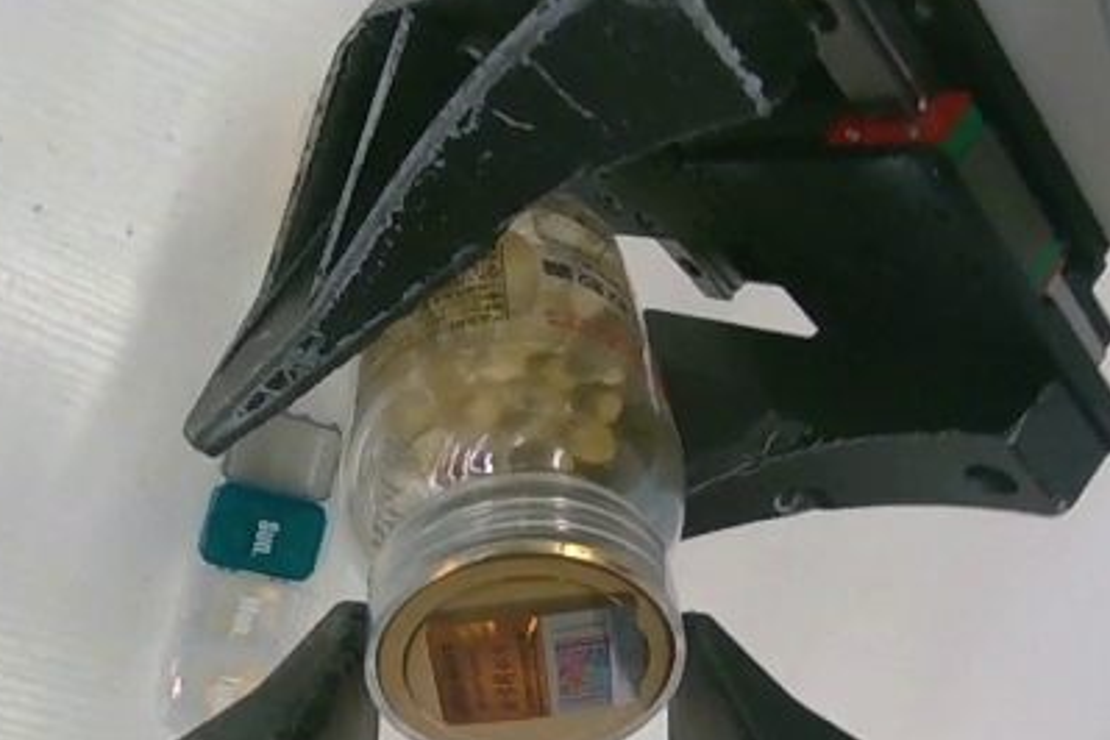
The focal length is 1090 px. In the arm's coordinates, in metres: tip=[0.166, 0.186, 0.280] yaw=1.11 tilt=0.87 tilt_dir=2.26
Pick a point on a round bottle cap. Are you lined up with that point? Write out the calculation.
Round bottle cap: pixel (532, 652)
Going straight down, the gripper lands at: (530, 633)
Offset right in the image ≈ -0.008 m
Offset up in the image ≈ 0.002 m
Image right, in the arm's axes = (cos(yaw), sin(yaw)) = (cos(1.11), sin(1.11)) = (0.445, 0.896)
Image up, in the arm's axes = (-sin(yaw), cos(yaw)) = (-0.896, 0.445)
Move = offset right × image right + offset up × image up = -0.008 × (0.445, 0.896) + 0.002 × (-0.896, 0.445) = (-0.005, -0.006) m
New position = tip + move = (0.166, 0.186) + (-0.005, -0.006) = (0.161, 0.180) m
Length of the move = √((-0.005)² + (-0.006)²) = 0.008 m
Lined up (within 0.02 m)? 0.008 < 0.02, so yes
